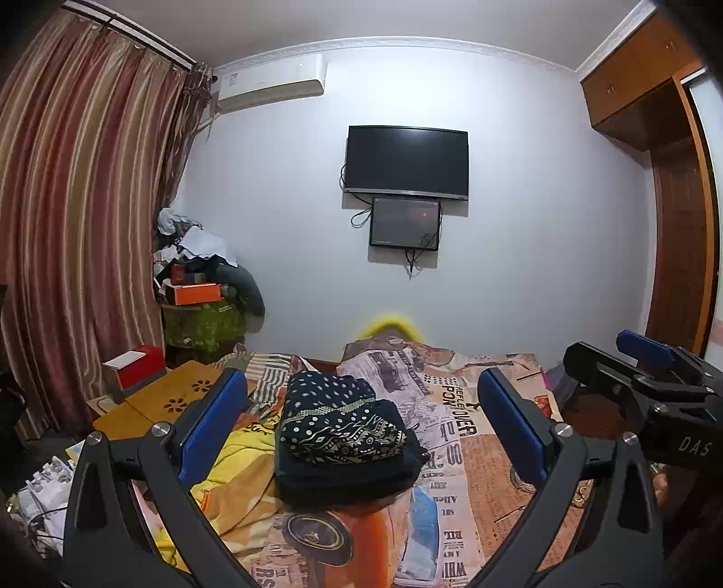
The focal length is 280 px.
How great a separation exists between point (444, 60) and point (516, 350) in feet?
6.66

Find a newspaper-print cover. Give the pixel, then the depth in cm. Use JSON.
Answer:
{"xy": [461, 434], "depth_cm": 52.9}

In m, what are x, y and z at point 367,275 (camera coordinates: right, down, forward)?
(0.030, -0.099, 1.677)

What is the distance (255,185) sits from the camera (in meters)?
1.69

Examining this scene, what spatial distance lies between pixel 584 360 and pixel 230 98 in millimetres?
2305

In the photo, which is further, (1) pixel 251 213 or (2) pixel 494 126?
(1) pixel 251 213

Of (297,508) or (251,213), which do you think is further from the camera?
(251,213)

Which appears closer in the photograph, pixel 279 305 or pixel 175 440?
pixel 175 440

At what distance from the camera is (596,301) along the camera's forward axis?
144.7 cm

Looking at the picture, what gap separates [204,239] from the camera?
1.49m

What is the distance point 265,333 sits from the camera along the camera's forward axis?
6.054 feet

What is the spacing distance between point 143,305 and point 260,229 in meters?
0.93

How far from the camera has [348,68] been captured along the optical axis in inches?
57.42

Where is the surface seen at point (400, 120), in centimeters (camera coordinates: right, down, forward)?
(23.6, -106.6, 148.4)

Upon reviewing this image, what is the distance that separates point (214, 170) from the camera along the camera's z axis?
67.78 inches

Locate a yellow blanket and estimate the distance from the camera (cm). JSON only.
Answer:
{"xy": [240, 480], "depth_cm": 39.7}

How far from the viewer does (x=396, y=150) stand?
57.79 inches

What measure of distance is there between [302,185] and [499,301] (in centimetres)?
143.6

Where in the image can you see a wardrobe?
[678,204]

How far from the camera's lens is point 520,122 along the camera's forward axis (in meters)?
1.35
